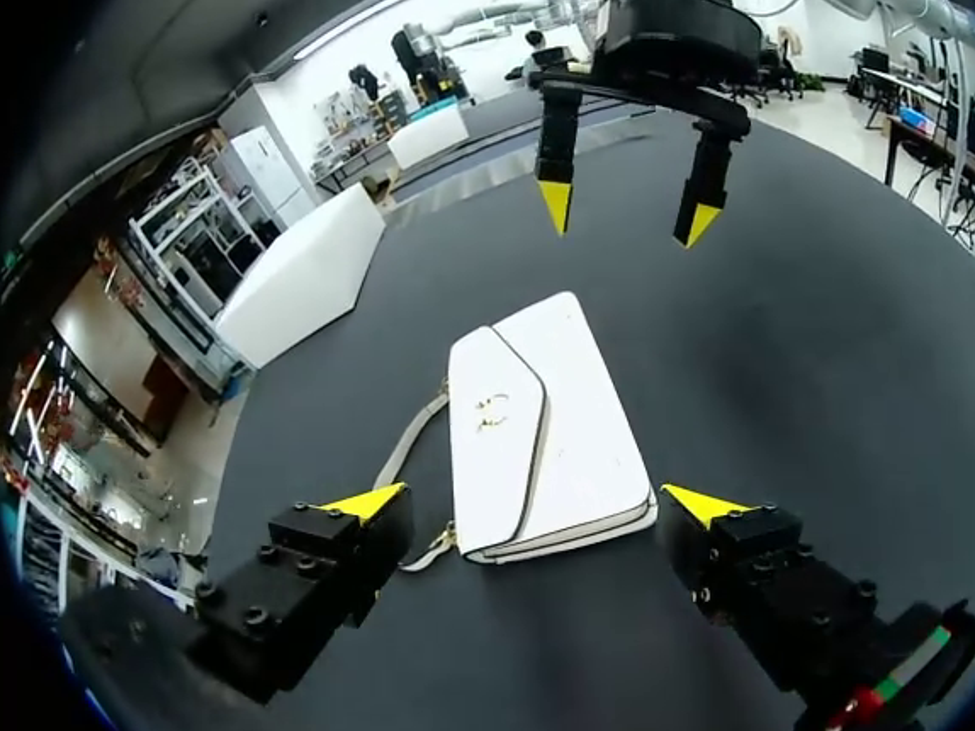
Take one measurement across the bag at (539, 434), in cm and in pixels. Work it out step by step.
Actual span: about 13.1 cm
Edges: (452, 467), (621, 403)
Span in pixels = sqrt((621 - 452)^2 + (467 - 403)^2) = 181 px
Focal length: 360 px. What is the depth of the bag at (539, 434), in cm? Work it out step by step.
Depth = focal length * actual span / span in pixels = 360 * 13.1 / 181 = 26.1 cm
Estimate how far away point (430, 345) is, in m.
0.444
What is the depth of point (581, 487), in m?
0.210
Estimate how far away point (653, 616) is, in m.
0.188
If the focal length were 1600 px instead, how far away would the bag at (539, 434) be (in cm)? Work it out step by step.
Depth = focal length * actual span / span in pixels = 1600 * 13.1 / 181 = 115.8 cm
